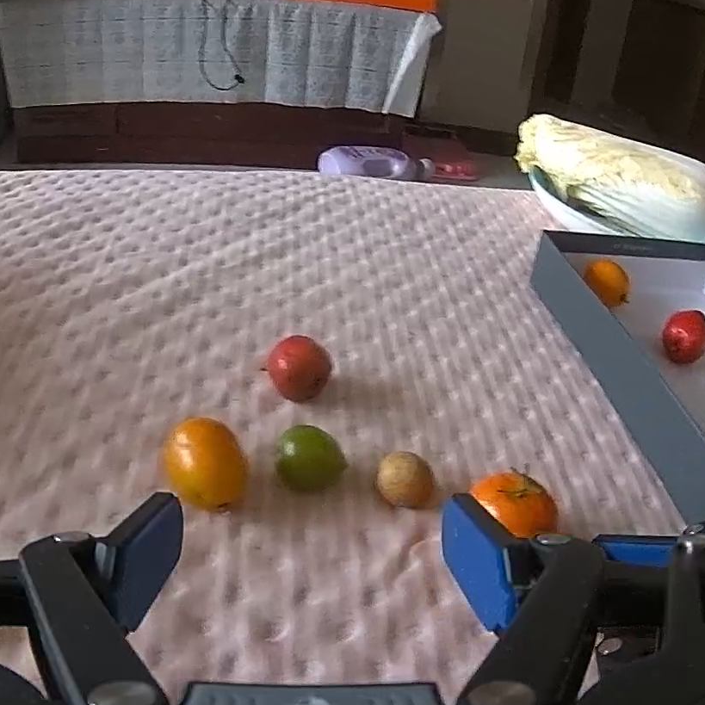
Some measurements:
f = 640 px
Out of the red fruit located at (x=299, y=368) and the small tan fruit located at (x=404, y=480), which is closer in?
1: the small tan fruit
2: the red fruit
1

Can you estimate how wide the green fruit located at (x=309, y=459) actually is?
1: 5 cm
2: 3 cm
2

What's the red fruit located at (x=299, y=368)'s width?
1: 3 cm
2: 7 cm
1

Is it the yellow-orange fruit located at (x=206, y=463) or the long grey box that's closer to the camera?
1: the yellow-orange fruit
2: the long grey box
1

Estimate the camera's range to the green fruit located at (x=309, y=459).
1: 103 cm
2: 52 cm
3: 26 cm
3

